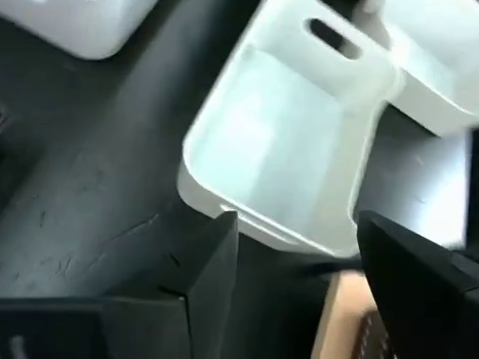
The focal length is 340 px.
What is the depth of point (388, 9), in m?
0.433
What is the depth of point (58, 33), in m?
0.245
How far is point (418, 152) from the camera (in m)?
0.413
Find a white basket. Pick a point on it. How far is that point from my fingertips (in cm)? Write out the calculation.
Where the fingertips would meet: pixel (305, 232), depth: about 10.9 cm
White basket: pixel (278, 143), depth: about 32.7 cm
Forward = object depth - fingertip depth = 32.7 - 10.9 = 21.8 cm
Right of the fingertips: about -0.5 cm
Down from the fingertips: about -5.1 cm
Straight-line distance = sqrt(forward^2 + right^2 + down^2) = sqrt(21.8^2 + (-0.5)^2 + (-5.1)^2) = 22.4 cm
